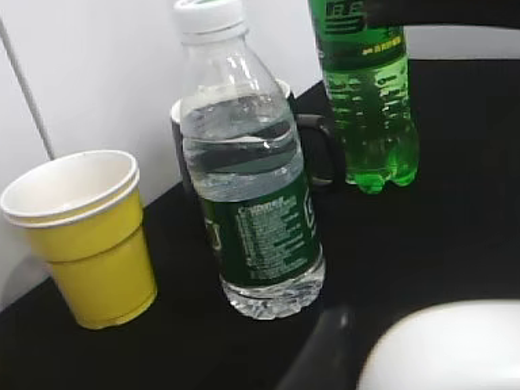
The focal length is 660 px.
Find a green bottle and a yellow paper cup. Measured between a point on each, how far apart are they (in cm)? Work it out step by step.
Green bottle: at (364, 56), depth ≈ 44.3 cm
Yellow paper cup: at (79, 233), depth ≈ 35.1 cm
Difference in the image plane ≈ 18.7 cm
Depth difference = 44.3 − 35.1 = 9.2 cm
Distance = √(difference in the image plane² + depth difference²) = √(18.7² + 9.2²) = 20.8 cm
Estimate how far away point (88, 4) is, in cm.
45.7
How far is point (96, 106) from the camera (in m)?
0.47
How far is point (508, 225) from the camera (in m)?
0.42
